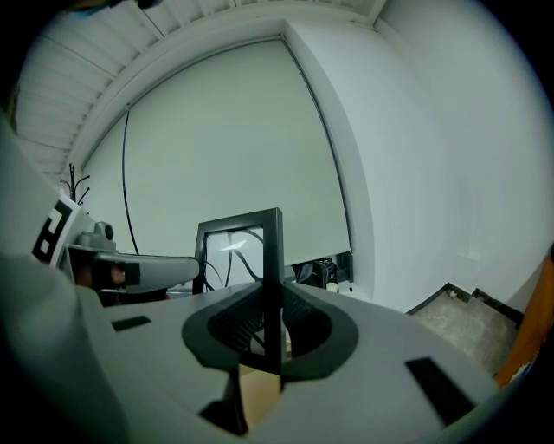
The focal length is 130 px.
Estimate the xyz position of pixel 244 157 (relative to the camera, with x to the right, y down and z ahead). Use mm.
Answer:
(-185, -364, 705)

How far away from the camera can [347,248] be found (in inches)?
29.34

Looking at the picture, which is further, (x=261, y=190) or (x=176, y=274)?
(x=261, y=190)

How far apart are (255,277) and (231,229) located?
0.179 feet

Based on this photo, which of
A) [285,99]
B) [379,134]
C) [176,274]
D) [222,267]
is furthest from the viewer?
[285,99]

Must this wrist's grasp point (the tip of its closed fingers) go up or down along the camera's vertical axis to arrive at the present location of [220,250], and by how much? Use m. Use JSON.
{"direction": "up", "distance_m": 0.021}

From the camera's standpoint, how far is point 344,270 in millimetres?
888

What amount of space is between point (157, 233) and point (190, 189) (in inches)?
18.12

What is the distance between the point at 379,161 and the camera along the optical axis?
0.494 meters

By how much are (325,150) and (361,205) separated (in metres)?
0.379

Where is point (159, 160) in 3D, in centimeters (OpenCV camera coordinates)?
(-85.3, -43.4, 71.8)

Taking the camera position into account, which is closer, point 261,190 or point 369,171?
point 369,171

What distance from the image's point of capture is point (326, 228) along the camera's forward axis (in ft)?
2.417

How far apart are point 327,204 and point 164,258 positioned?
0.754 metres

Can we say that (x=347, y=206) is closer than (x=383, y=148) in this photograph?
No

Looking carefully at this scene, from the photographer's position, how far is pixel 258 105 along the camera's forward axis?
667 mm

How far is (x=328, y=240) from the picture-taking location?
743mm

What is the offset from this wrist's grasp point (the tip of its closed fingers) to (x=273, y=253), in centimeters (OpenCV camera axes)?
(0.4, -2.3, 1.0)

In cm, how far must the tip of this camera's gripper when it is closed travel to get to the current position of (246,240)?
4.6

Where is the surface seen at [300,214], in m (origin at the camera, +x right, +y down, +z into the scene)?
(0.138, -0.032, 0.732)

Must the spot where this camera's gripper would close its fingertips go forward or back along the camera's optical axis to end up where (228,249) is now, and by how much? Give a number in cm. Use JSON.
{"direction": "forward", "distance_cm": 2.5}

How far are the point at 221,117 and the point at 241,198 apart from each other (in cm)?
55.9

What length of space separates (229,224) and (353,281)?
993 millimetres

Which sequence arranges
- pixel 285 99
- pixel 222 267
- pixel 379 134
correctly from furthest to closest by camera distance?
pixel 285 99 > pixel 379 134 > pixel 222 267

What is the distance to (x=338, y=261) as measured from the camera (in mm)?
952

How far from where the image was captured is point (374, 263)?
0.557m

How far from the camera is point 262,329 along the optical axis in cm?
10.2
